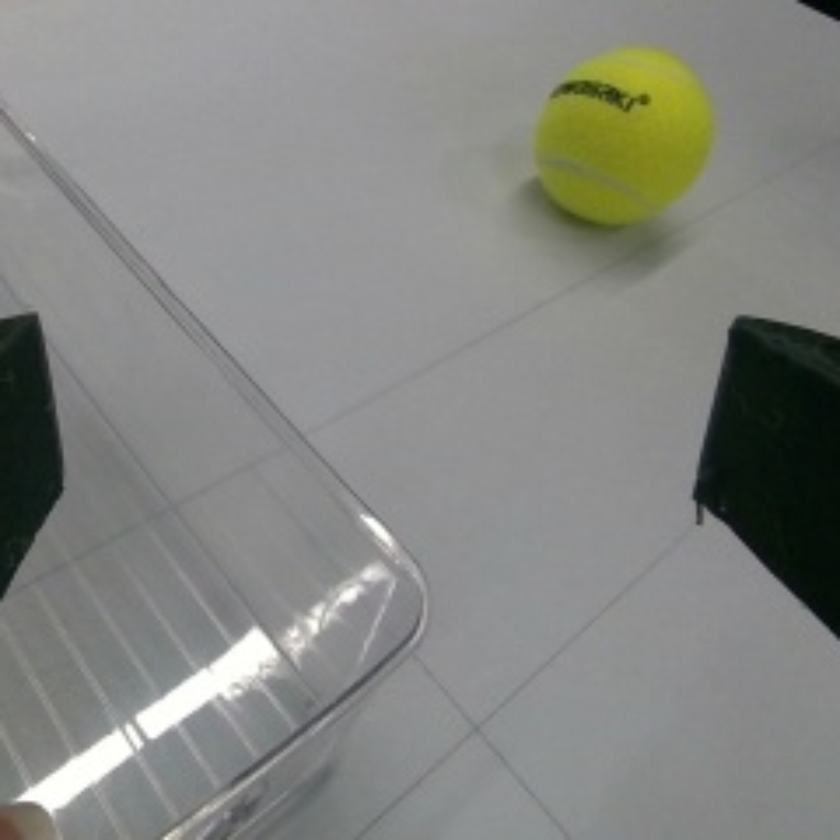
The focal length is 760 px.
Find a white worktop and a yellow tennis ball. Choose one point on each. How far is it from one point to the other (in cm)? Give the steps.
White worktop: at (432, 264), depth ~ 28.9 cm
Yellow tennis ball: at (621, 138), depth ~ 27.7 cm
Gap in the image plane ~ 8.1 cm
Depth gap = 28.9 - 27.7 = 1.2 cm
Distance = sqrt(gap in the image plane**2 + depth gap**2) = sqrt(8.1**2 + 1.2**2) = 8.2 cm
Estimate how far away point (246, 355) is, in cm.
24.4
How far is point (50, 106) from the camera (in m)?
0.32
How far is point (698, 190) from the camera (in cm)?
35.5
